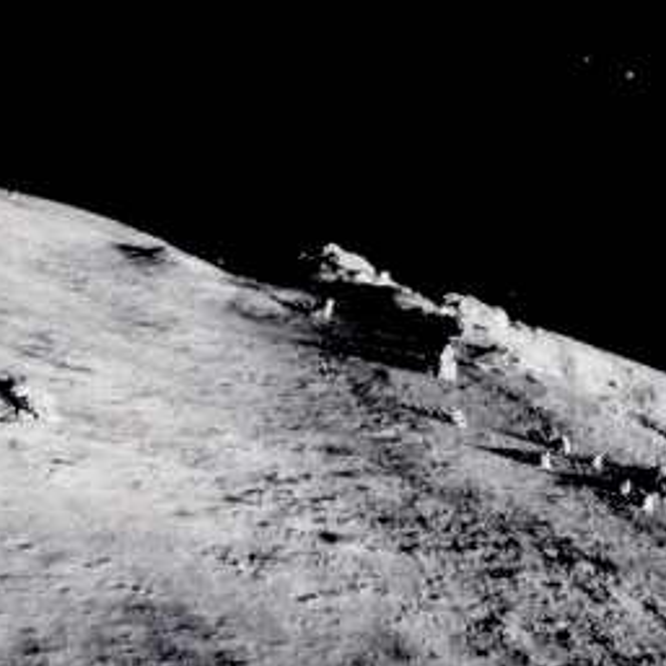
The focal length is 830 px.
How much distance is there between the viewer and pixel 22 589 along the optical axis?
13.5 meters

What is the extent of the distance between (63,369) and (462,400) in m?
44.6

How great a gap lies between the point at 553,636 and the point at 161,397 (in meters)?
22.7

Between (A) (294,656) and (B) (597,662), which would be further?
(B) (597,662)

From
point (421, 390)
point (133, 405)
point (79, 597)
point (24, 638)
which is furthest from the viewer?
point (421, 390)

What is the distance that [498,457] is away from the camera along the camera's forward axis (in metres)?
57.3

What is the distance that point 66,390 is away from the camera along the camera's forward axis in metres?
30.3

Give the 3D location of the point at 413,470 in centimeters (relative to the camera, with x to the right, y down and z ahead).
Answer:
(424, 691, 4373)

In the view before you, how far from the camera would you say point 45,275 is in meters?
68.4

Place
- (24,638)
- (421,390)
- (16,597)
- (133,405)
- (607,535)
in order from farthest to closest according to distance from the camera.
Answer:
(421,390) > (607,535) > (133,405) > (16,597) > (24,638)

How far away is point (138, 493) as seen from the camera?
22.1 meters

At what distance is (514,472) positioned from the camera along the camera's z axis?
176 ft

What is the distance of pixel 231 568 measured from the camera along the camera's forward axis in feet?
62.3

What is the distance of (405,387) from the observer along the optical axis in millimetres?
72482

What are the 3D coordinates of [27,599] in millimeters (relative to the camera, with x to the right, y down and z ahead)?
(-4557, 3934, 13149)

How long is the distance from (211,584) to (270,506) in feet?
29.3

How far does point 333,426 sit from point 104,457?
29068 mm

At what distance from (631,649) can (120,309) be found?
53.8 m

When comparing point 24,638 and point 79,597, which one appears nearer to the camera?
point 24,638

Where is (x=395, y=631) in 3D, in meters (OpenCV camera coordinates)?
(1.38, 6.28, 18.53)

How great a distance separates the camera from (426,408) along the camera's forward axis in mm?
66988

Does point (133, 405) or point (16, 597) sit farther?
point (133, 405)

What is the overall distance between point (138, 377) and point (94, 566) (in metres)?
27.9
